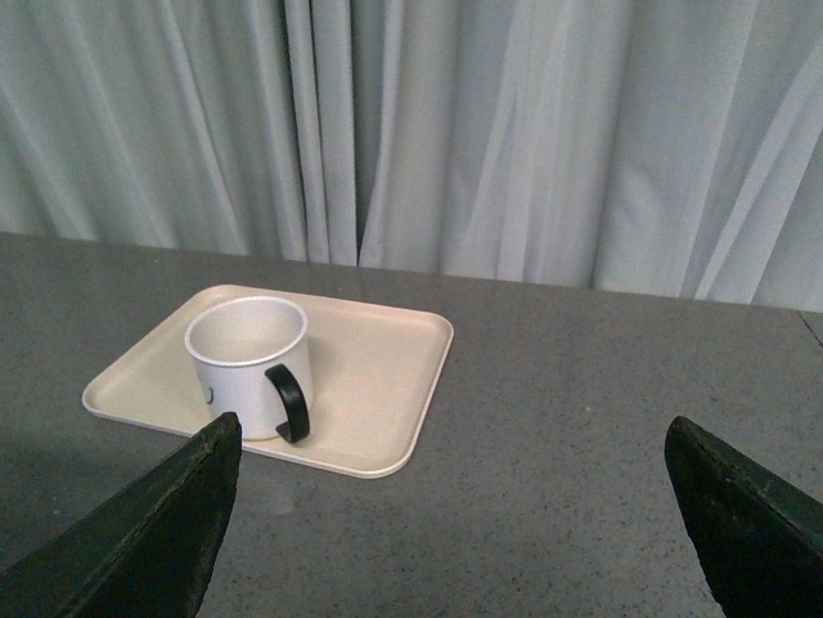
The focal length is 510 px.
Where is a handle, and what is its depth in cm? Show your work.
Position in the image: (292, 430)
Opposite edges: (280, 364), (296, 442)
Size in the image = sqrt((296 - 280)^2 + (442 - 364)^2) = 80 px
Actual size ≈ 6.1 cm
Distance = focal length * actual size / size in the image = 510 * 6.1 / 80 = 38.9 cm
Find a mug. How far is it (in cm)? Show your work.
Position in the image: (247, 344)
Opposite edges: (242, 298), (255, 439)
Size in the image = sqrt((255 - 242)^2 + (439 - 298)^2) = 142 px
Actual size ≈ 11.9 cm
Distance = focal length * actual size / size in the image = 510 * 11.9 / 142 = 42.7 cm
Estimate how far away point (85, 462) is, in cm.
40.4
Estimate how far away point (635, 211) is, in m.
0.555
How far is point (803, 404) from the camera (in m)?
0.451
